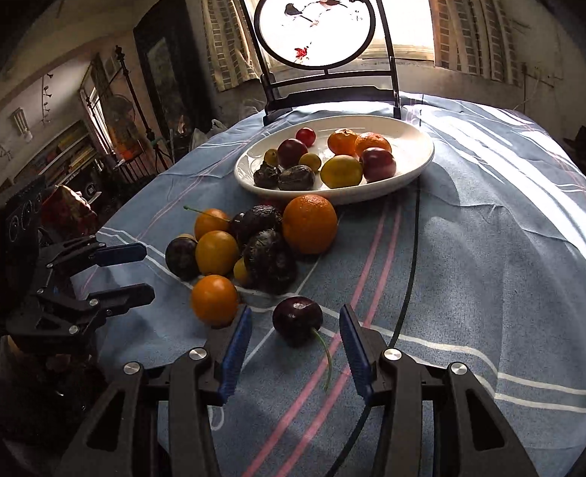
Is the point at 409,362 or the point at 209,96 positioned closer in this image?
the point at 409,362

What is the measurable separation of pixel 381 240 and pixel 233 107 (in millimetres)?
1612

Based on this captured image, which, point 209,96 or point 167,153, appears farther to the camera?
point 167,153

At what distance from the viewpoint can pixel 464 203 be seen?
0.606 feet

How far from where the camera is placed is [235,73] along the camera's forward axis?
1.06m

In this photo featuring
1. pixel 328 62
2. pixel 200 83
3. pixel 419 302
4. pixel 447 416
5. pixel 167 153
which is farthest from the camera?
pixel 167 153

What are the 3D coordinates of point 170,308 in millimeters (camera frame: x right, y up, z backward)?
(-107, -60, -176)

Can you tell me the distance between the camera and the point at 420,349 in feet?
0.34

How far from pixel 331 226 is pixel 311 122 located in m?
0.28

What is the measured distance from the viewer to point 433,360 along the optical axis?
3.72 inches

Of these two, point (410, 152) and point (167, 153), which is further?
point (167, 153)

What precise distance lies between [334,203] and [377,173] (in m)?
0.06

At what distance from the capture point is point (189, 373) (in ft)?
0.20

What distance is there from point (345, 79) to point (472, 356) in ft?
4.44

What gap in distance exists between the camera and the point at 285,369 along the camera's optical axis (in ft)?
0.39

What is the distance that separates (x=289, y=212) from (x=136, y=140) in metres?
2.77

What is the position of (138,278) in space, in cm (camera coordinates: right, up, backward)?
(-17.7, -4.3, -22.0)

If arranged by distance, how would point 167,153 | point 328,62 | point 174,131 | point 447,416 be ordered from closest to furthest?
point 447,416, point 328,62, point 174,131, point 167,153

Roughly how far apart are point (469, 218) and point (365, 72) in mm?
467

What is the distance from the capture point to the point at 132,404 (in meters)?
0.04

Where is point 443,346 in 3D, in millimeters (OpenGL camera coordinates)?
(83, -58, -98)

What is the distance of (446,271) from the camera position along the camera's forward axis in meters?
0.14

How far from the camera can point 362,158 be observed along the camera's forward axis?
21.9 centimetres
